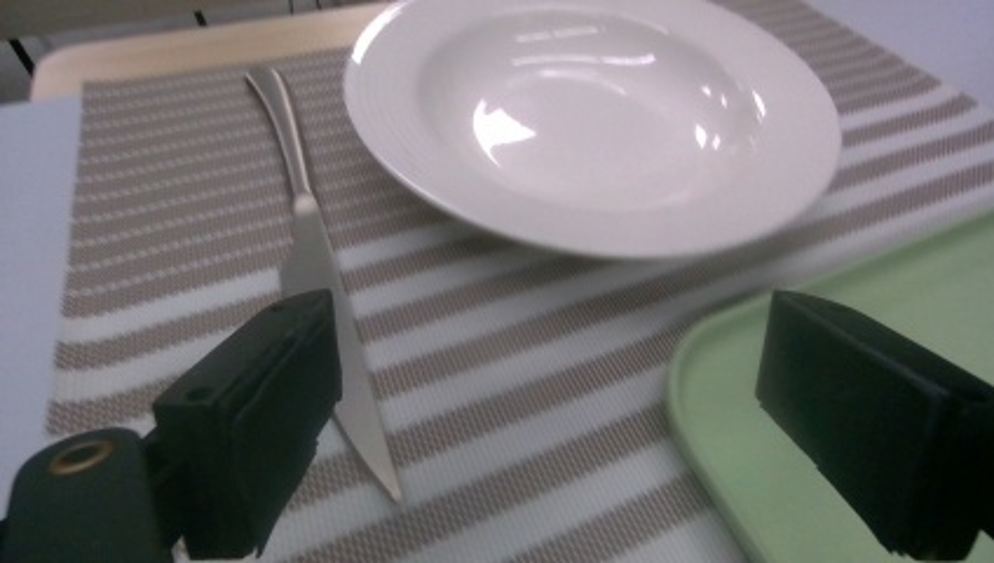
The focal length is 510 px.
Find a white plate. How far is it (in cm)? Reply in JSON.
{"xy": [613, 127], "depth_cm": 24.4}
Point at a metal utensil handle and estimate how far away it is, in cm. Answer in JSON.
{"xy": [268, 83], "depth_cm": 25.6}
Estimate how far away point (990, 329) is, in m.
0.187
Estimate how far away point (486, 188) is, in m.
0.185
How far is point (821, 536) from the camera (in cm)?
14.1
